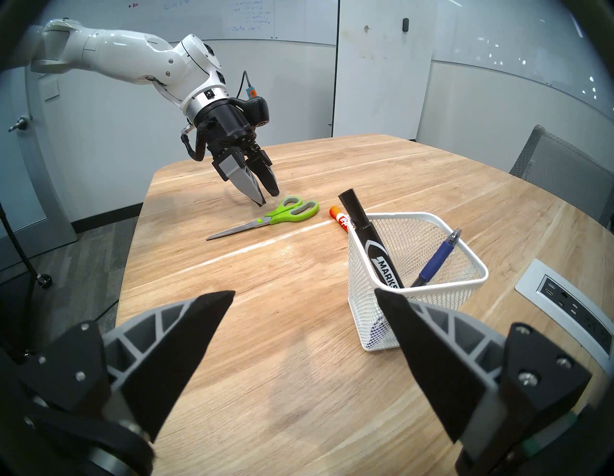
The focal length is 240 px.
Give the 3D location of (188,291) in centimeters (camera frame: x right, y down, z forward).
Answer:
(-14.4, 7.6, 28.0)

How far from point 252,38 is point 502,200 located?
1921mm

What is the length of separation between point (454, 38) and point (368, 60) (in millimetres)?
1070

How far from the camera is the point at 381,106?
2.17m

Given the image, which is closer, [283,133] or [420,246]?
[420,246]

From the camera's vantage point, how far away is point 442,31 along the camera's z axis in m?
1.95

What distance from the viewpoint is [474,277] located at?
17.3 centimetres

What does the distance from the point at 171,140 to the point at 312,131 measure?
1251 mm

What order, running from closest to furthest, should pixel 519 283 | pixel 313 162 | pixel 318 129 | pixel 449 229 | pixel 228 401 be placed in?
1. pixel 228 401
2. pixel 449 229
3. pixel 519 283
4. pixel 313 162
5. pixel 318 129

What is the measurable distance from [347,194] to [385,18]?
2.42 meters

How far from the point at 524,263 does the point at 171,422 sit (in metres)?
0.51

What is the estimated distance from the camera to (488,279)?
11.79 inches

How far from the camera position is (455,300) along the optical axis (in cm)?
16.7

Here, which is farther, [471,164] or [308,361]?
[471,164]

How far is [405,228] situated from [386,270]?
65 millimetres

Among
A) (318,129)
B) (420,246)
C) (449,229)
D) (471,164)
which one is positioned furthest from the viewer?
(318,129)

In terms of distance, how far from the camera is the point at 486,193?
53.4 centimetres

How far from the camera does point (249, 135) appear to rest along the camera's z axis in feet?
1.17

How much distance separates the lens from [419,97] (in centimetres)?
232.8

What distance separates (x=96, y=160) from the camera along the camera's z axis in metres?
1.45

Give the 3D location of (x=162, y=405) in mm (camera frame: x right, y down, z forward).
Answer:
(-45, 55, 62)

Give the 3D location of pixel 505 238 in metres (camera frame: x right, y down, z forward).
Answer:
(0.372, 0.013, 0.380)

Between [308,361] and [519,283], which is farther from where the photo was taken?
[519,283]
